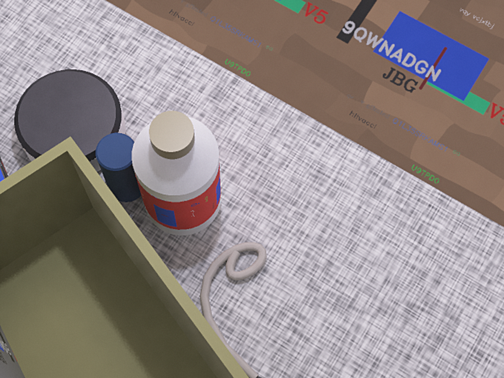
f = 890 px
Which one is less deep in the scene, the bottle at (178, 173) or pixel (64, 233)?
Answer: the bottle at (178, 173)
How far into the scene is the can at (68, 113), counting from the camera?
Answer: about 705 millimeters
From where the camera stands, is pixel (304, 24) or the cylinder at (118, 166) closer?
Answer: the cylinder at (118, 166)
